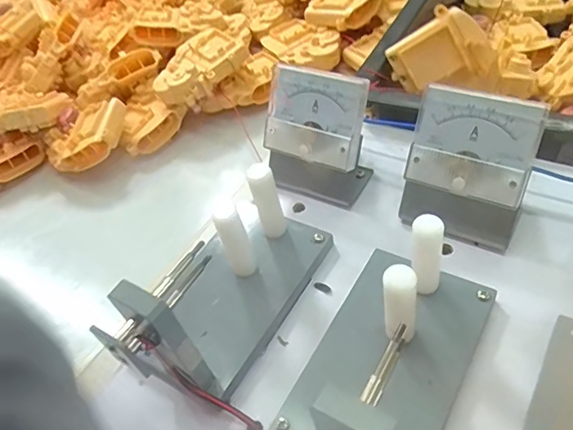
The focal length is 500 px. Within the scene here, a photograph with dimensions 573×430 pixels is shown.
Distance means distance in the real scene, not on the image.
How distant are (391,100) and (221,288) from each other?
18.8 centimetres

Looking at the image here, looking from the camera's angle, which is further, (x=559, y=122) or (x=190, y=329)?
(x=559, y=122)

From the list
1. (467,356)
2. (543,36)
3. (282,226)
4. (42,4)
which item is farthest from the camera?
(42,4)

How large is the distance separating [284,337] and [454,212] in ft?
0.399

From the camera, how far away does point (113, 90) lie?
1.721 feet

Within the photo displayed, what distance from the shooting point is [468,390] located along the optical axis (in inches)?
9.41

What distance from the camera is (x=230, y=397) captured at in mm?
254

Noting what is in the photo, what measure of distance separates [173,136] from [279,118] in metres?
0.231

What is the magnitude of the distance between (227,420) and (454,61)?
0.956ft

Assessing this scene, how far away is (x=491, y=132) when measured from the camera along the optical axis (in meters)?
0.267

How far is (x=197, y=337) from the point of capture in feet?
0.888

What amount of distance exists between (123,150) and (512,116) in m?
0.369

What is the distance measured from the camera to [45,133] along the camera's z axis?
1.672 ft

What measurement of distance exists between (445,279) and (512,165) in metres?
0.070

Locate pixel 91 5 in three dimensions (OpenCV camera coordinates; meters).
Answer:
(-0.266, -0.285, 0.677)

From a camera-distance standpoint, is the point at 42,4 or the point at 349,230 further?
the point at 42,4

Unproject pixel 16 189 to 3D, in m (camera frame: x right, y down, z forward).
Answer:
(-0.279, -0.027, 0.515)

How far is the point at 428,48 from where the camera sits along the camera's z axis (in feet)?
1.222

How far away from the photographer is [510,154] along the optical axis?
0.868 feet

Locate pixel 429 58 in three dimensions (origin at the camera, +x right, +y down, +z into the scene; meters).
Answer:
(0.107, -0.118, 0.373)

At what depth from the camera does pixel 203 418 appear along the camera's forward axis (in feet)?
0.829

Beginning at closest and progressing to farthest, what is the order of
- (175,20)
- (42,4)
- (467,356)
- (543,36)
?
1. (467,356)
2. (543,36)
3. (175,20)
4. (42,4)

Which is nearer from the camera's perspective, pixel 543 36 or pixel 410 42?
pixel 410 42
